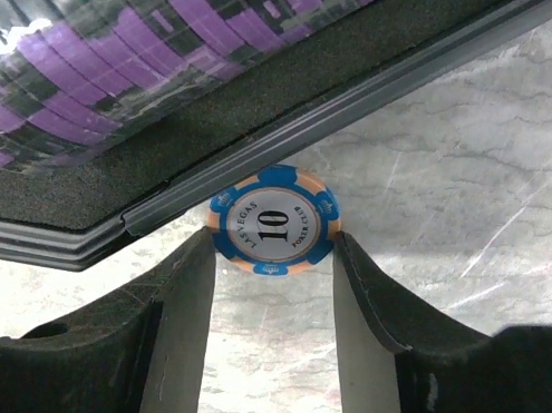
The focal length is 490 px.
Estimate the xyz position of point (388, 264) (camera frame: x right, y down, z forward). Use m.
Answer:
(0.037, 0.019, 0.157)

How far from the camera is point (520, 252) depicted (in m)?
0.153

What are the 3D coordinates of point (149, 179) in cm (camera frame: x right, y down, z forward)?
(-2.1, -0.5, 8.1)

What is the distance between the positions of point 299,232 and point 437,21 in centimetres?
9.0

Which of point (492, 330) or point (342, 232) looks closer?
point (342, 232)

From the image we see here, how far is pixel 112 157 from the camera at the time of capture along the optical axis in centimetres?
7.9

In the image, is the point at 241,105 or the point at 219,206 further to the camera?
the point at 219,206

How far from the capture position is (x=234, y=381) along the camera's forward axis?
195 millimetres

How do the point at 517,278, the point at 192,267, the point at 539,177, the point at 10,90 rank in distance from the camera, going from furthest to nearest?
the point at 517,278, the point at 539,177, the point at 192,267, the point at 10,90

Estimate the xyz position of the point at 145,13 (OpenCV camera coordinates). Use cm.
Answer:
(-1.3, -2.0, 4.9)

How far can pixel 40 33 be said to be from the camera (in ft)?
0.163

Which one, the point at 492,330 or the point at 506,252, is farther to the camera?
the point at 492,330

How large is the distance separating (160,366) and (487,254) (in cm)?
11.3

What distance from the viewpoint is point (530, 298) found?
16.4 cm

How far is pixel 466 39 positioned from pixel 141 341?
0.064 m

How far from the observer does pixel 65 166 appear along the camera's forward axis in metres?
0.070

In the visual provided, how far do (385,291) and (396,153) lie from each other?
5.1 centimetres

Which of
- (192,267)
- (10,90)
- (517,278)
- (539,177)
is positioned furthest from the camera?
(517,278)

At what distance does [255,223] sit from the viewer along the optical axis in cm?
14.5

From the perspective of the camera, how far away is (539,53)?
0.116 metres

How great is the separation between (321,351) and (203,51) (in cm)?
15.0

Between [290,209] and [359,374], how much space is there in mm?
69

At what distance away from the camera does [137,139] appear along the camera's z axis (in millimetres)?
77
